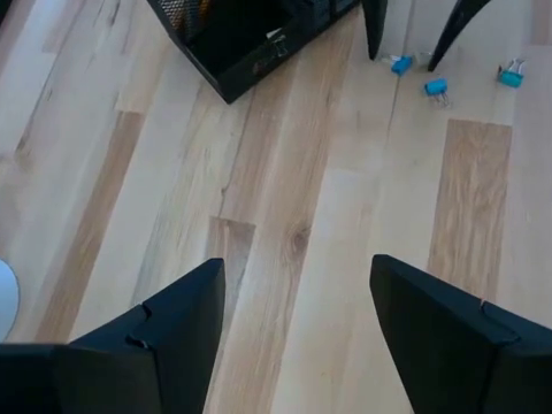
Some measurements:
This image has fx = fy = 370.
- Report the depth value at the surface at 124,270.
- Depth: 30.9 cm.
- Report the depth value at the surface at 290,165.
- Depth: 31.1 cm.
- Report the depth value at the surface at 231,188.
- Depth: 31.4 cm.
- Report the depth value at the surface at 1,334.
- Depth: 30.4 cm.
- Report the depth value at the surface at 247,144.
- Depth: 32.3 cm.
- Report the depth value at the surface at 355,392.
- Depth: 25.5 cm.
